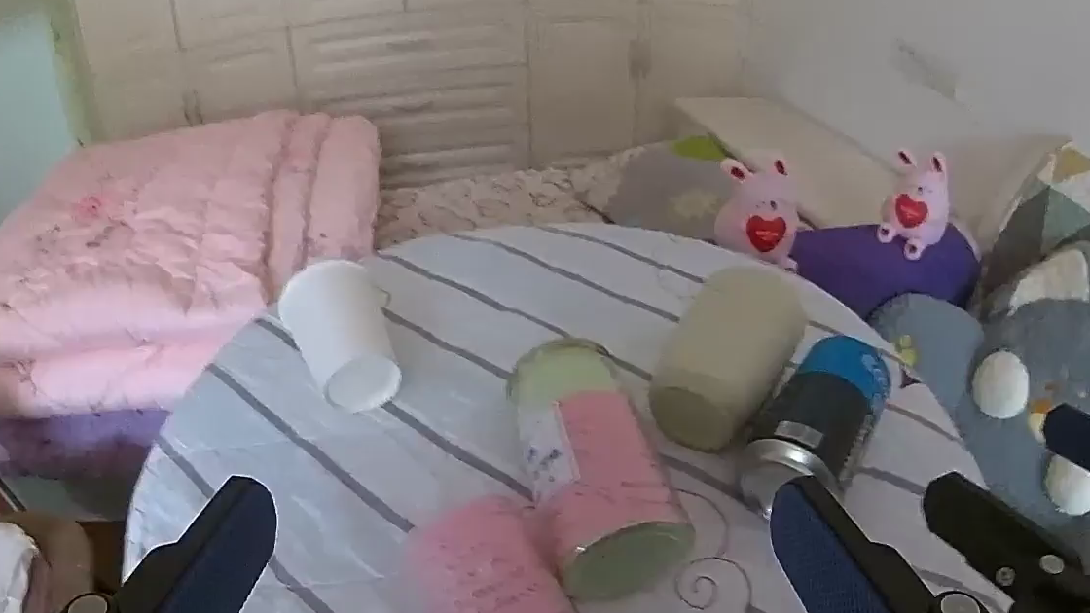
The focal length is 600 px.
Not the length, the width: how wide is the white paper cup near (329,306)?
[A] 2.4 inches
[B] 1.3 inches
[A]

Next: the small pink cup near (496,610) or the pink quilt near (107,289), which is closer to the camera?
[A] the pink quilt
[B] the small pink cup
[B]

In this picture, how far from the camera is the small pink can near (621,530)?
[A] 9.5 inches
[B] 5.9 inches
[A]

Before I do anything, I need to know how wide the small pink can near (621,530) is.
[A] 0.4 inches
[B] 2.4 inches
[C] 1.3 inches
[D] 0.7 inches
[B]

